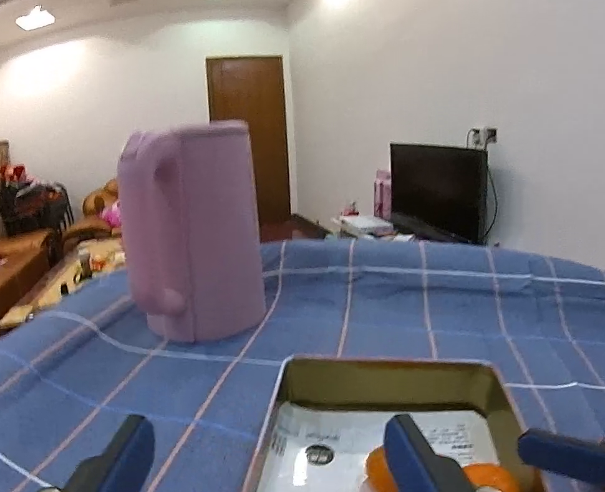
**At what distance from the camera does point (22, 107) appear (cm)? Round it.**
326 cm

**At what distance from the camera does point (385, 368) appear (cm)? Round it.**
25 cm

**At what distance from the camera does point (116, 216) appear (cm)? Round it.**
308 cm

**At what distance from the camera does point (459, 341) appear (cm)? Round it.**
35 cm

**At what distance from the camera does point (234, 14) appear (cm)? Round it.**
390 cm

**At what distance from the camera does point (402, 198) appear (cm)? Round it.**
215 cm

